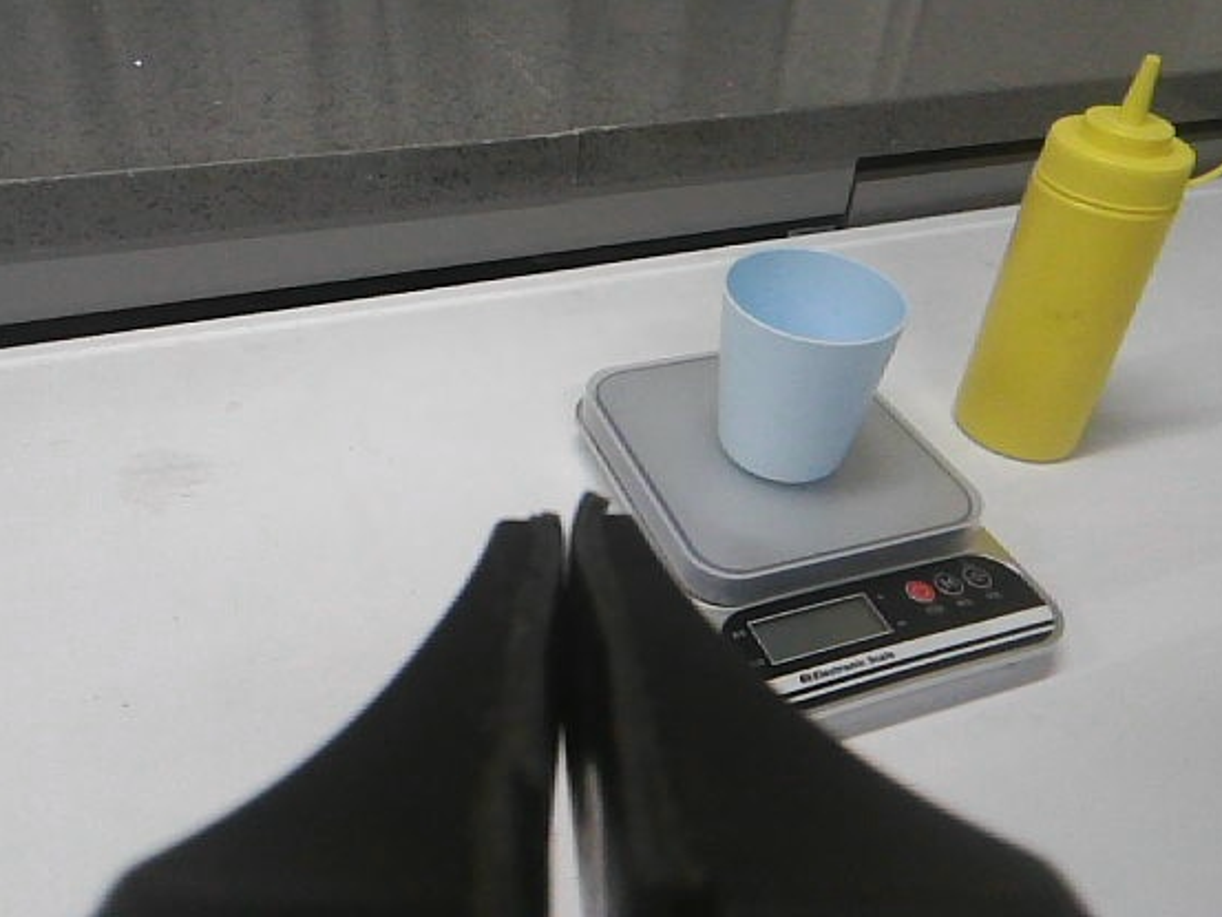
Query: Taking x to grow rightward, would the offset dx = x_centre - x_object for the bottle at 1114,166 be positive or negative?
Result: negative
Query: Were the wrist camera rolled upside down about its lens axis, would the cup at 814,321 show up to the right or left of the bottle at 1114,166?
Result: right
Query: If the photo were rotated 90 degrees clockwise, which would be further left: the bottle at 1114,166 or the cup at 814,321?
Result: the cup
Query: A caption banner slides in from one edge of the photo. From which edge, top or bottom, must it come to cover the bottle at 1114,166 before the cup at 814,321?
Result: top
